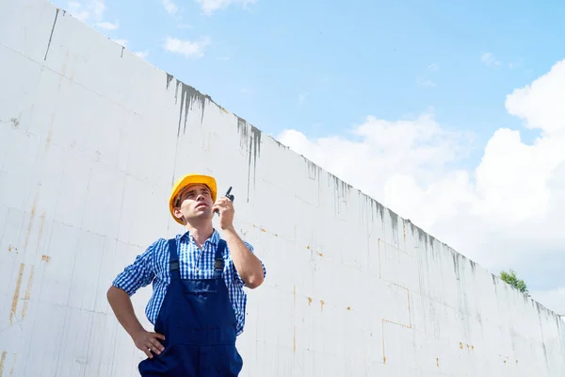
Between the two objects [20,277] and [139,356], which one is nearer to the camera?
[20,277]

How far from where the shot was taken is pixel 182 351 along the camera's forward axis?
1948 mm

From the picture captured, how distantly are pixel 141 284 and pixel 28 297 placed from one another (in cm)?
94

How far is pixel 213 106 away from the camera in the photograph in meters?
4.40

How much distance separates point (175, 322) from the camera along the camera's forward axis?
1.98 metres

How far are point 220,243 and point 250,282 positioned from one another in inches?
9.7

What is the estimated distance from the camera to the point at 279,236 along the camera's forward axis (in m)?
4.74

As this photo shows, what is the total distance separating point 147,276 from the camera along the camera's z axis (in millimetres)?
2266

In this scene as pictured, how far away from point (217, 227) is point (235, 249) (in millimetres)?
2053

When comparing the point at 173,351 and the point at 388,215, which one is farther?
the point at 388,215

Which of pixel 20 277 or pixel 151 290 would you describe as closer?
pixel 20 277

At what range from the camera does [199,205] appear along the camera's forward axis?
2.31 metres

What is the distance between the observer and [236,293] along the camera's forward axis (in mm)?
2150

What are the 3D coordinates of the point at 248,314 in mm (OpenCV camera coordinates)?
(-261, 955, 4141)

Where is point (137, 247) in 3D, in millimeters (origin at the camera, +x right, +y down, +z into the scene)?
(-928, 376, 3477)

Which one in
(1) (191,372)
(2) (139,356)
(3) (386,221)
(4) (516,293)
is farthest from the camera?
(4) (516,293)

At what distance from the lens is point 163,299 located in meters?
2.09

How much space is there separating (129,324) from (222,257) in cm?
47

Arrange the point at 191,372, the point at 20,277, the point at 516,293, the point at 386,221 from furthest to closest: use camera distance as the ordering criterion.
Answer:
the point at 516,293 → the point at 386,221 → the point at 20,277 → the point at 191,372

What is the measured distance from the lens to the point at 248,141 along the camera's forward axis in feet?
15.4

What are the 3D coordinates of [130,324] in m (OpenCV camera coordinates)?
(-0.61, 0.54, 2.18)

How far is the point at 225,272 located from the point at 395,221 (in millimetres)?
4907

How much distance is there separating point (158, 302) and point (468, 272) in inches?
276
